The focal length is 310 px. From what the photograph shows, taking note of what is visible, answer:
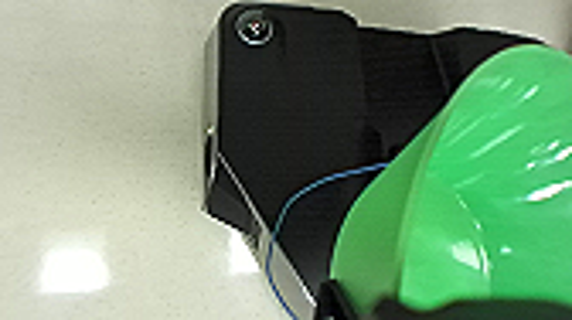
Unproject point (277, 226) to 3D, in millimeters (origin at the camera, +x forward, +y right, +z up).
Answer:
(406, -11, -87)

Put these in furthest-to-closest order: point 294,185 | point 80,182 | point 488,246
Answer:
point 80,182
point 294,185
point 488,246

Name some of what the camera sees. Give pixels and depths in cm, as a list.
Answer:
- translucent bright-green bowl (478,195): 19.1 cm

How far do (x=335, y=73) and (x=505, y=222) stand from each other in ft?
1.133

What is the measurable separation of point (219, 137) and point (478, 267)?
1.132 feet

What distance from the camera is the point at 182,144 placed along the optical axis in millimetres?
724

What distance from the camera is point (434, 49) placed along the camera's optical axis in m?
0.579

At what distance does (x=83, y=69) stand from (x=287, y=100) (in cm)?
50.1

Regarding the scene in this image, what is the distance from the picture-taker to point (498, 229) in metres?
0.188

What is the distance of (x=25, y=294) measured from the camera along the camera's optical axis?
2.271ft

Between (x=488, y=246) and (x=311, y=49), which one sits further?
(x=311, y=49)

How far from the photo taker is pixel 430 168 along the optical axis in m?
0.190

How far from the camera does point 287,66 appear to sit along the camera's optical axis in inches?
18.59

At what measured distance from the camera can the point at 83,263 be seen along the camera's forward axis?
2.348 feet

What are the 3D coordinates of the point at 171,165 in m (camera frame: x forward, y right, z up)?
(0.659, -0.243, -0.011)

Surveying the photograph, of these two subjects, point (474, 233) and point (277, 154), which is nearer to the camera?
point (474, 233)

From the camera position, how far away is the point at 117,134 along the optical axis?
662mm

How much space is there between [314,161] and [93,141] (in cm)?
50.6
